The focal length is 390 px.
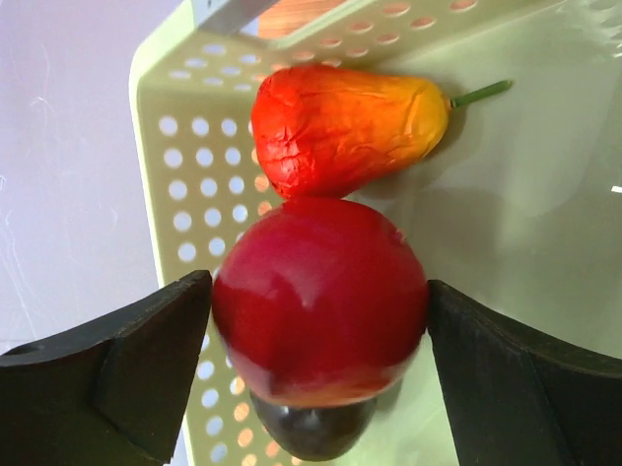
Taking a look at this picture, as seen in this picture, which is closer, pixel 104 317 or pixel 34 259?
pixel 104 317

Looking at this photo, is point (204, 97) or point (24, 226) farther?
point (24, 226)

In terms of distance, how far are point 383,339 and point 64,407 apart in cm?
8.0

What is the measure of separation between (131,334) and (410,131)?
0.113 meters

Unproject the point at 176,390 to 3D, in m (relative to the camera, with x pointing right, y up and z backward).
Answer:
(-0.041, -0.048, -0.117)

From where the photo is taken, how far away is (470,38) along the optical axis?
141 mm

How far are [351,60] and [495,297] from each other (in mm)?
115

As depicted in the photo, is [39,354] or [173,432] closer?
[39,354]

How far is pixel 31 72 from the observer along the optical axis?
8.45 inches

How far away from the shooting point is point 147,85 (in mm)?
171

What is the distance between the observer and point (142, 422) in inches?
3.71

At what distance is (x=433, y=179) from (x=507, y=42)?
0.056 meters

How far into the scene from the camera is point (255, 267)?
0.119 meters

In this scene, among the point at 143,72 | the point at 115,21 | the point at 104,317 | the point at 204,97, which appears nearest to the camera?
the point at 104,317

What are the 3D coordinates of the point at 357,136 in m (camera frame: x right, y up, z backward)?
(0.017, 0.036, -0.143)

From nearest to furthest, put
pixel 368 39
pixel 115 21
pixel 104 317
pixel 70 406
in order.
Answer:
pixel 70 406 → pixel 104 317 → pixel 368 39 → pixel 115 21

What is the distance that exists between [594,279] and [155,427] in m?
0.142

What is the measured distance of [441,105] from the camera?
0.142 meters

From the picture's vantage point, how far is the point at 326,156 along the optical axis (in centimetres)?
14.5

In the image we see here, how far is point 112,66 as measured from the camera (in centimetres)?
24.0

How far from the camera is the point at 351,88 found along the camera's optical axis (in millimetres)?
142

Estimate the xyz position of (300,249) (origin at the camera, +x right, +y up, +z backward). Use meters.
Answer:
(-0.003, -0.005, -0.116)

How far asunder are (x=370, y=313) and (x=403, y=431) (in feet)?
0.389
